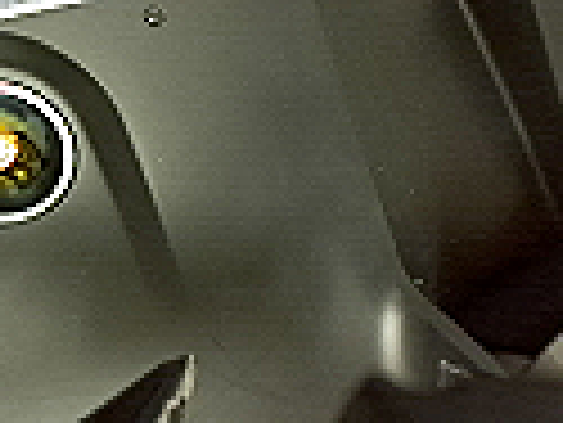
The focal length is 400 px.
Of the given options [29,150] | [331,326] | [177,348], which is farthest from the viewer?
[331,326]

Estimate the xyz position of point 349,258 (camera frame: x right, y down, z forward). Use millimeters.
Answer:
(37, 26, 227)

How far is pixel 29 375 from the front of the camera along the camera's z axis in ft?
0.493

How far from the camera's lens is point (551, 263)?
0.322 metres

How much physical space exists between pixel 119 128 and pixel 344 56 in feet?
0.604

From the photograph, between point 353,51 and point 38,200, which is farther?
point 353,51

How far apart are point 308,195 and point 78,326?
12.9 centimetres

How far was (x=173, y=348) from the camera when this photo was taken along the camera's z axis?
17.7 centimetres

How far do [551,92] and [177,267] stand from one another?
12.85 inches

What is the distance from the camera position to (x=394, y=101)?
1.002 feet

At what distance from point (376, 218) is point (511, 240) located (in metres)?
0.145

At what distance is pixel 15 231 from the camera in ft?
0.497

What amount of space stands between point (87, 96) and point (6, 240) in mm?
70

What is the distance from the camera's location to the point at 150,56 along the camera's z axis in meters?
0.188

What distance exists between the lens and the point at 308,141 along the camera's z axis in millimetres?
224

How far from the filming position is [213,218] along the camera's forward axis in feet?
0.636

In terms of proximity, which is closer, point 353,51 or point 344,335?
point 344,335

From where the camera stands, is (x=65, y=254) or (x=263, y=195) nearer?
(x=65, y=254)

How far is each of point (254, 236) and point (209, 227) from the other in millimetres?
24

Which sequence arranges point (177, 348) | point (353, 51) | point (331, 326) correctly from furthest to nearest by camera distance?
point (353, 51)
point (331, 326)
point (177, 348)

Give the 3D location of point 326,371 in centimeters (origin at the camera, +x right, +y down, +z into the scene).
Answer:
(2.3, 8.4, 21.2)

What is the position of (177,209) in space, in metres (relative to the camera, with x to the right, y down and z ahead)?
(-0.049, -0.001, 0.186)

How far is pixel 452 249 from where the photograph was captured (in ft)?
0.970
